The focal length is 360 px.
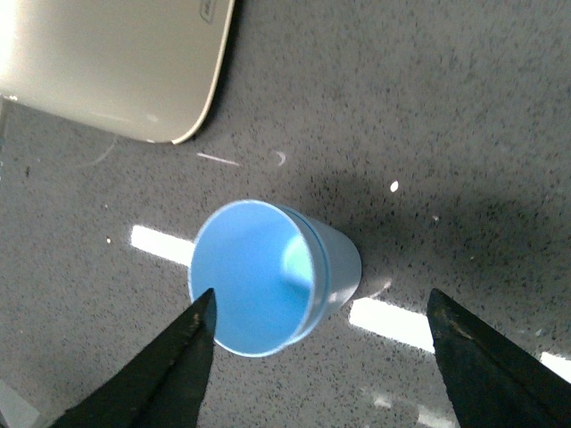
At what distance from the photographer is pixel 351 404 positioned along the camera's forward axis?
23.7 cm

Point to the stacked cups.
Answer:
(268,277)

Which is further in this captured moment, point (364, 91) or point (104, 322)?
point (104, 322)

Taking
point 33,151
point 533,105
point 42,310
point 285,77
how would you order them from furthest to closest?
point 33,151, point 42,310, point 285,77, point 533,105

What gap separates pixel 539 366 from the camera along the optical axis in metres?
0.07

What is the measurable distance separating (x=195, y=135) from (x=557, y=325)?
289 millimetres

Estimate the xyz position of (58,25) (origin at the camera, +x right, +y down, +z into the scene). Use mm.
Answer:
(-124, -105, 191)

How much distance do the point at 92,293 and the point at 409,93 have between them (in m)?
0.36

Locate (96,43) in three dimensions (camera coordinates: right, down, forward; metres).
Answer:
(-0.112, -0.104, 0.208)

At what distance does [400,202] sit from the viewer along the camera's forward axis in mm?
229

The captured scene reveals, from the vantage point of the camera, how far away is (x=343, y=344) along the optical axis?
242mm

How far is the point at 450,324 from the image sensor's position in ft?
0.29

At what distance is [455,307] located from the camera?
90mm

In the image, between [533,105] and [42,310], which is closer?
[533,105]

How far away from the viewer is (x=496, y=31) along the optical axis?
0.21 m

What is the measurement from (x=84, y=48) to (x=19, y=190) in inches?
13.69

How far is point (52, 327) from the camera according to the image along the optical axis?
0.41m

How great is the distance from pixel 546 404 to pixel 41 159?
0.52 meters
